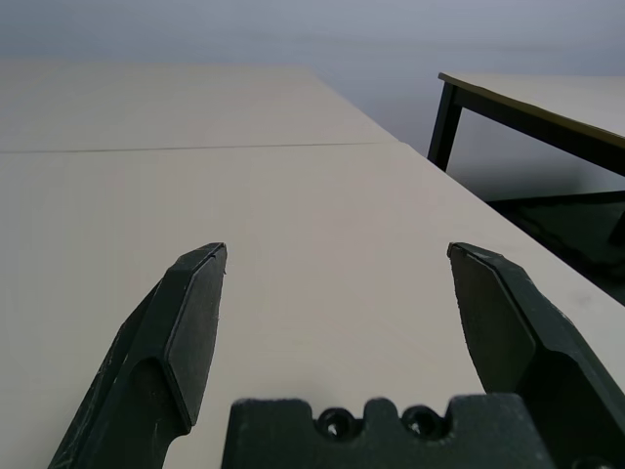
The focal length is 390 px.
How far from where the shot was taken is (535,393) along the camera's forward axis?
8.0 cm

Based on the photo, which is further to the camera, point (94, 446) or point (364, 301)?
point (364, 301)

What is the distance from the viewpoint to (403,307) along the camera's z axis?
0.22 metres

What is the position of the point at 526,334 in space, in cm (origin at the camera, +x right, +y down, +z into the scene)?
(4.6, 2.1, 8.1)

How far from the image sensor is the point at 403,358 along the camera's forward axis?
0.19 m

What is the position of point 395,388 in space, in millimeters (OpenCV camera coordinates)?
(39, 70, 172)

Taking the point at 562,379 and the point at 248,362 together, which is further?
the point at 248,362

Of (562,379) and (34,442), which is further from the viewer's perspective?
(34,442)

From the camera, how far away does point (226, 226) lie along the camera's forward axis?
0.932 ft

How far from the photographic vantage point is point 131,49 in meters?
0.84

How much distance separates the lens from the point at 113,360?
0.241 ft

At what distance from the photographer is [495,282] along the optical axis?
96 millimetres

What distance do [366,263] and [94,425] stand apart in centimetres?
20.4

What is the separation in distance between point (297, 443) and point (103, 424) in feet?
0.11

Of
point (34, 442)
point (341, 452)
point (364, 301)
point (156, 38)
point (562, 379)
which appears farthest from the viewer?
point (156, 38)

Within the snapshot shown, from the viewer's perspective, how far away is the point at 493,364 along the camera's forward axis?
0.09 m

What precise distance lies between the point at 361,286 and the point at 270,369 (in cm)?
7.9

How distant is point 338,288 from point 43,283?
17.2 cm

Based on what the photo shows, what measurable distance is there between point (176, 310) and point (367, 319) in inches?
5.55

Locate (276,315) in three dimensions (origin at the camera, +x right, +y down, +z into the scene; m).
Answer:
(-0.017, 0.044, 0.209)

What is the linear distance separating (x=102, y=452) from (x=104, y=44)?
966 millimetres

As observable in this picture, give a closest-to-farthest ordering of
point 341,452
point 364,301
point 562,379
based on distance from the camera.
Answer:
point 341,452 < point 562,379 < point 364,301

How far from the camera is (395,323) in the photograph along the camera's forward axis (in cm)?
20.6
